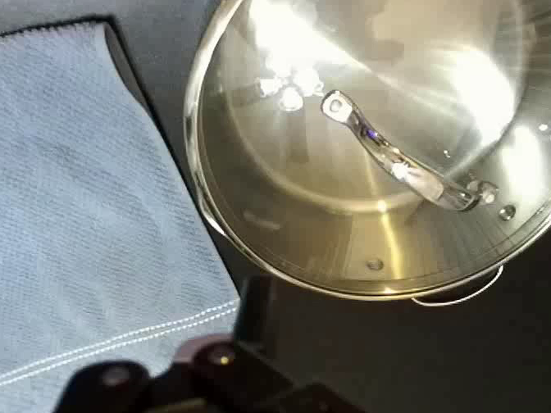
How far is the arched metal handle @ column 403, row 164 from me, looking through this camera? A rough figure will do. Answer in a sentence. That's 293 mm.
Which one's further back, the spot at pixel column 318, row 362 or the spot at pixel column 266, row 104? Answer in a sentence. The spot at pixel column 318, row 362 is the more distant one.
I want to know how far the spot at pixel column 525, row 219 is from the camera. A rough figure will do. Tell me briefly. Around 409 mm.
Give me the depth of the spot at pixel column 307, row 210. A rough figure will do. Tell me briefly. Around 482 mm.
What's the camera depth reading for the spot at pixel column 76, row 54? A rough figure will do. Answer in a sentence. It's about 419 mm away.
